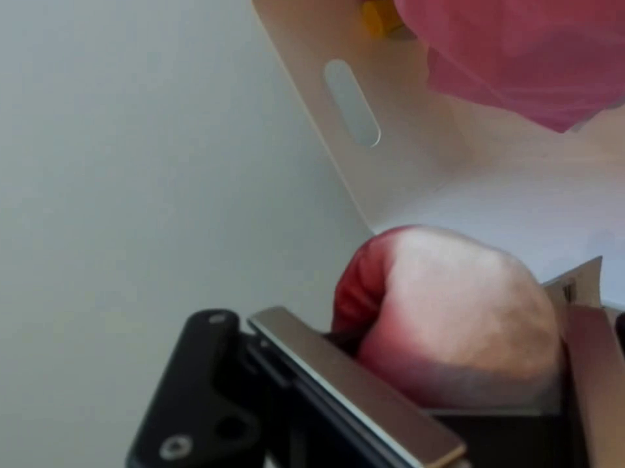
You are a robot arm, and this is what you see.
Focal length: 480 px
Query: How far does the point at (193,144) lie from the point of view of this shot?
(a) 29.5 cm
(b) 131.3 cm
(c) 62.3 cm
Result: c
Query: The point at (398,48) is how far from the camera?
(a) 26.8 cm
(b) 6.9 cm
(c) 13.6 cm
(d) 53.0 cm
Result: d
Query: Which is closest to the camera between the point at (199,200) and the point at (336,23)?
(a) the point at (199,200)
(b) the point at (336,23)
Result: b
Query: Please tell me the depth of the point at (460,182) as seen from the camera.
(a) 52.9 cm
(b) 32.4 cm
(c) 86.6 cm
Result: a
Query: What distance separates the point at (32,34) from the camera?
(a) 29.4 cm
(b) 15.2 cm
(c) 57.1 cm
Result: c
Query: I want to know how far the point at (193,144) is from the point at (199,200).
(a) 34.9 cm
(b) 7.3 cm
(c) 15.9 cm
Result: b
Query: Compute the depth of the point at (120,33) in camera coordinates.
(a) 59.2 cm
(b) 106.6 cm
Result: a
